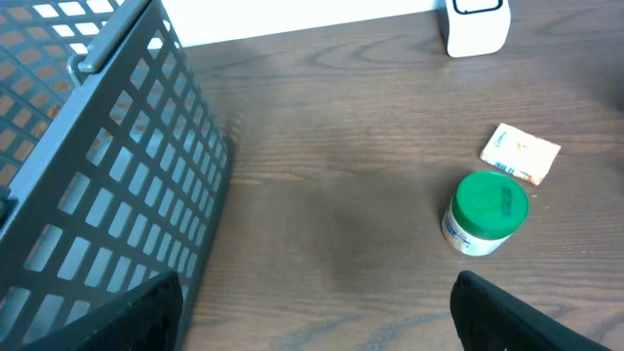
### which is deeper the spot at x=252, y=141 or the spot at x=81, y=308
the spot at x=252, y=141

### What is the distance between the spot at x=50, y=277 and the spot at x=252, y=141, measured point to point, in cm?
34.2 cm

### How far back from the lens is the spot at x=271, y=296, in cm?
37.8 cm

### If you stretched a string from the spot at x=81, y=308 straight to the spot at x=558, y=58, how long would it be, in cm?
65.5 cm

